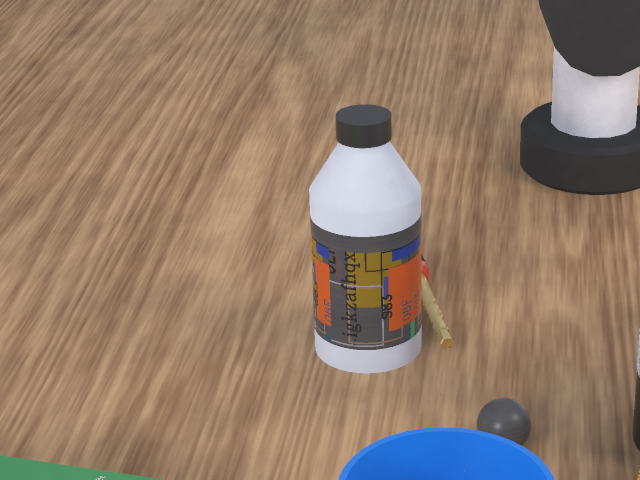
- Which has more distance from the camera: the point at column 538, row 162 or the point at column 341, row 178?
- The point at column 538, row 162
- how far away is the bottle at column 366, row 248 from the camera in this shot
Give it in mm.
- 828 mm
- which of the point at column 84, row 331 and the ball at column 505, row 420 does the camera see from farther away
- The point at column 84, row 331
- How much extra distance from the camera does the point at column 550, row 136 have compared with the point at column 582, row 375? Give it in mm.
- 212 mm
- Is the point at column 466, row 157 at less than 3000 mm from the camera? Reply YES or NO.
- YES
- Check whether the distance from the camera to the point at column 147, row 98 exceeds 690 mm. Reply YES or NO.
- YES
